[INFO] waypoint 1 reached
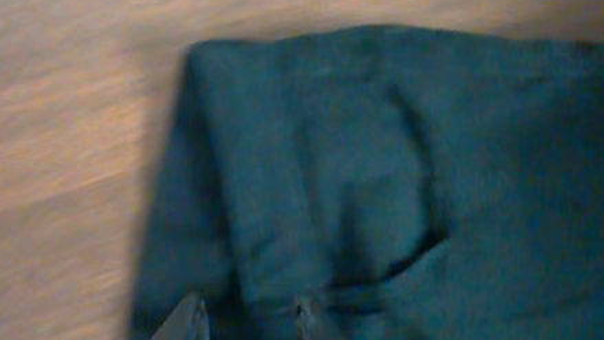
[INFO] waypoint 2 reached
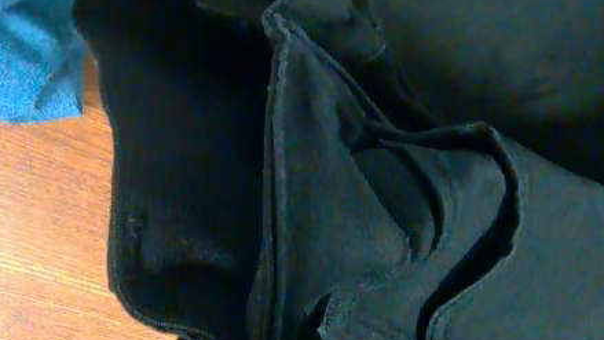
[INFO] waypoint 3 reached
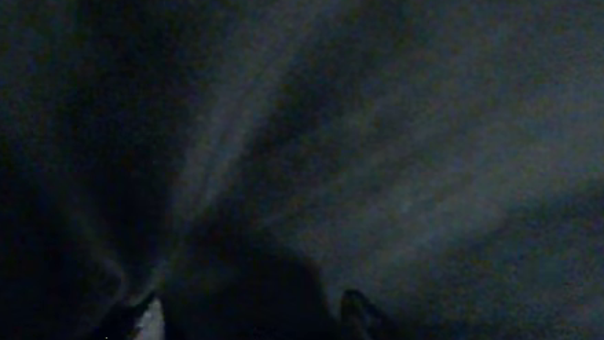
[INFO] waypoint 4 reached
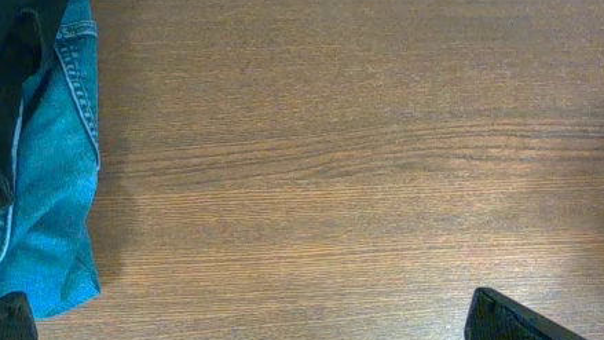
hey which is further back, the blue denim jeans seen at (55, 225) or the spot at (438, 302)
spot at (438, 302)
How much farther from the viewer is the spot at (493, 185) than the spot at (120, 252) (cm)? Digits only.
5.9
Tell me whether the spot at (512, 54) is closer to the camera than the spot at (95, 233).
no
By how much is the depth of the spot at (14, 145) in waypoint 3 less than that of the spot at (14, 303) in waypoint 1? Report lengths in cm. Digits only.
11.9
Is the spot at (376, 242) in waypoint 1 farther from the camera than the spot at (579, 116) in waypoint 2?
no
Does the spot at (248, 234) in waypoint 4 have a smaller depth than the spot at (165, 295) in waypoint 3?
no
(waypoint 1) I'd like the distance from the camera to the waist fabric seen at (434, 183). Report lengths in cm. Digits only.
26.3
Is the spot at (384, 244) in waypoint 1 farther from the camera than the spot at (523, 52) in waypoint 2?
no
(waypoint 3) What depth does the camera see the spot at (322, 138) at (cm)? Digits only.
11.1
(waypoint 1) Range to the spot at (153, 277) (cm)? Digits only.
22.6
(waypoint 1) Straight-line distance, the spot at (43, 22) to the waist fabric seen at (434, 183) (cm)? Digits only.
24.0
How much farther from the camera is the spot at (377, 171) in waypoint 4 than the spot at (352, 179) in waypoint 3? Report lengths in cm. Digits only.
26.4
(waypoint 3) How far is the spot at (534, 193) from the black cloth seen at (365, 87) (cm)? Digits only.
5.7
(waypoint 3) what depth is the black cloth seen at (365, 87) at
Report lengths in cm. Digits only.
11.4
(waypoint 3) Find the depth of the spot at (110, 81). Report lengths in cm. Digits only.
9.7
